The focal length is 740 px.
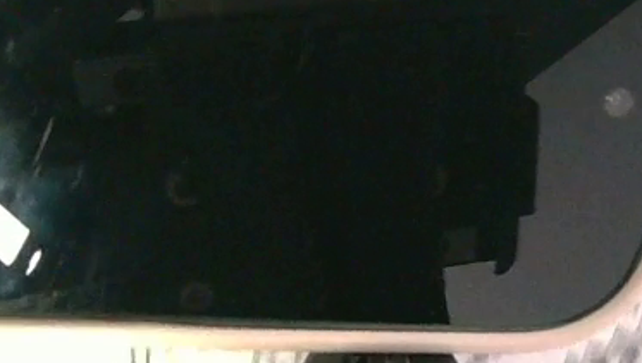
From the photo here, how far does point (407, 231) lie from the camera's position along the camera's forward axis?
0.082 metres

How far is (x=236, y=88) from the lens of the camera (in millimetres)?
76

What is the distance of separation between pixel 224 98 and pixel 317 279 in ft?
0.076

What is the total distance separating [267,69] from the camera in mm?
75

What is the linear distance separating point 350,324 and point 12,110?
4.4cm

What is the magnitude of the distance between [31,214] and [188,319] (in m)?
0.021

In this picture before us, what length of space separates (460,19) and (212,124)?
0.028 meters

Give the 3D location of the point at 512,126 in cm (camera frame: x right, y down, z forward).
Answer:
(2.0, -0.6, 7.7)

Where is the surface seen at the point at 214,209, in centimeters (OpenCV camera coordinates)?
(-1.1, 0.3, 8.2)

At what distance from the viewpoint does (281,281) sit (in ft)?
0.280

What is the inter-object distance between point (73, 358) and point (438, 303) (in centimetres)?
4.7

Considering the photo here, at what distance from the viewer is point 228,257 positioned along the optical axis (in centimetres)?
8.4

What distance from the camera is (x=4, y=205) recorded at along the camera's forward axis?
83mm

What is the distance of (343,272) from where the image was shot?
0.278 feet

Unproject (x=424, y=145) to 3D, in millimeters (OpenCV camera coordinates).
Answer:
(11, -4, 77)

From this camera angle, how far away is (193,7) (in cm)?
7.3

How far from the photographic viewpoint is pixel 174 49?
0.247 feet
